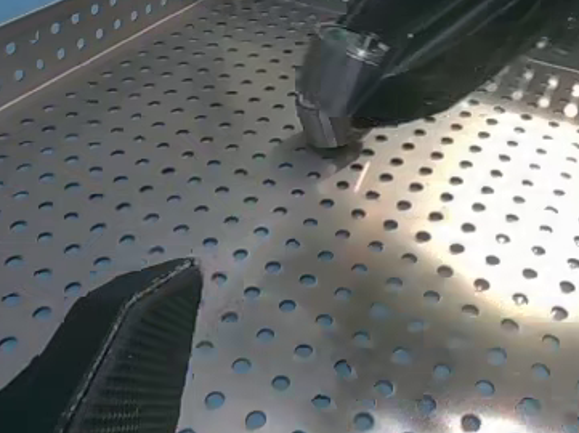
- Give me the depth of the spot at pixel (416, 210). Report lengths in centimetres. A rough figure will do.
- 27 centimetres from the camera.
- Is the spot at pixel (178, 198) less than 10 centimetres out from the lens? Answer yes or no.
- no
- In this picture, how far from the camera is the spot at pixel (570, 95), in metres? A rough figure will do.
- About 0.34 metres.
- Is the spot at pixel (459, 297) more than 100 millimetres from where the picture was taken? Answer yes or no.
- yes
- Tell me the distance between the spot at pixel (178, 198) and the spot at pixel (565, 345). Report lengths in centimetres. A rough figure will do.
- Roughly 17 centimetres in a straight line.
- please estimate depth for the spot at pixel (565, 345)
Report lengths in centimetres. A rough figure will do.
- It's about 21 centimetres away.
